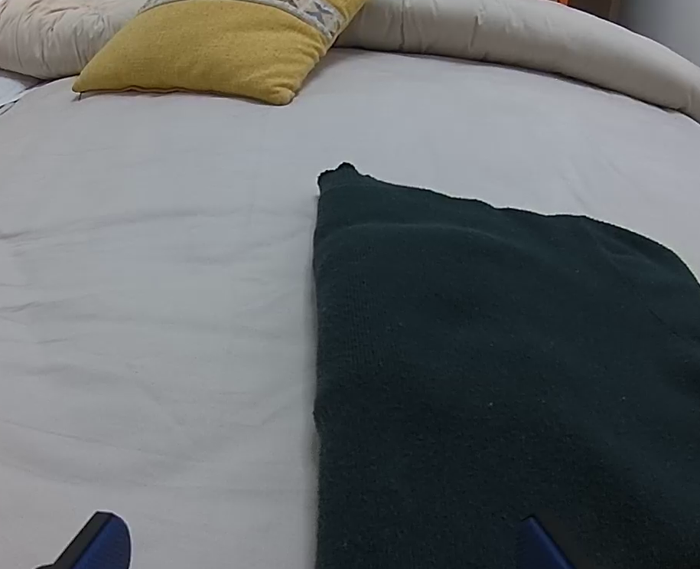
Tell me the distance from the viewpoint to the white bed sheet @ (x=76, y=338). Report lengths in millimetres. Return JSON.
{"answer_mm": 242}
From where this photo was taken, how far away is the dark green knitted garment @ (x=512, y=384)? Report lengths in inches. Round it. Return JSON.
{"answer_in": 7}
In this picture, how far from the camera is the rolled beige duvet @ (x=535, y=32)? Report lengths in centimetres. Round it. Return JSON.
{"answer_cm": 75}
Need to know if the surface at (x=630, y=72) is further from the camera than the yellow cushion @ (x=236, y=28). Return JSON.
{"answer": true}
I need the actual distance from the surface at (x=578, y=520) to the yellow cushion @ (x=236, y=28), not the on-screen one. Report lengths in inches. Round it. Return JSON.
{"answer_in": 27}
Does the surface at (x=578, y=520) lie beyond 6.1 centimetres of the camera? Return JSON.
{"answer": true}
